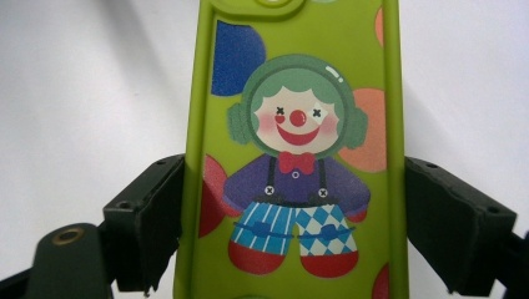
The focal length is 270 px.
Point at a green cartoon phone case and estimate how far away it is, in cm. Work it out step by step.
Position in the image: (295, 221)
Endpoints: (186, 149), (402, 149)
Span in pixels = 402 - 186 = 216 px
Actual span ≈ 6.5 cm
Distance = focal length * actual span / span in pixels = 270 * 6.5 / 216 = 8.1 cm
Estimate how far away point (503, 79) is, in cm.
19.3
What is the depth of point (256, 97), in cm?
8.5
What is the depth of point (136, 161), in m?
0.18
